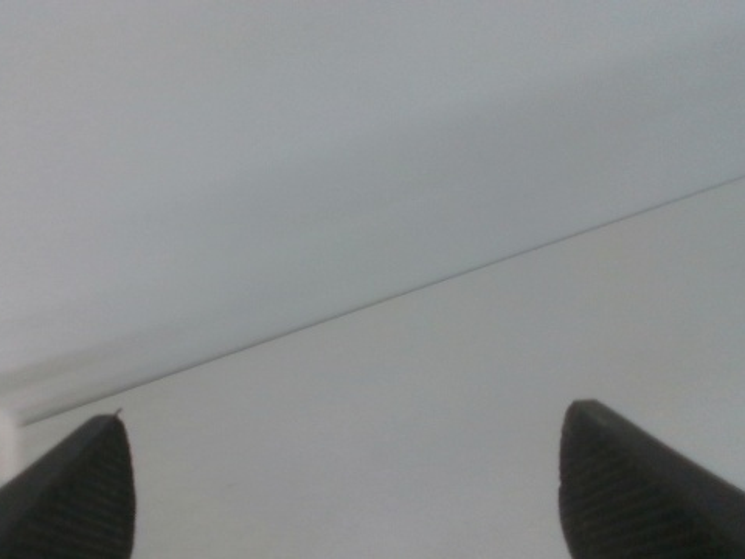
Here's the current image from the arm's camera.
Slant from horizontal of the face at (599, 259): 0°
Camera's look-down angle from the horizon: 46°
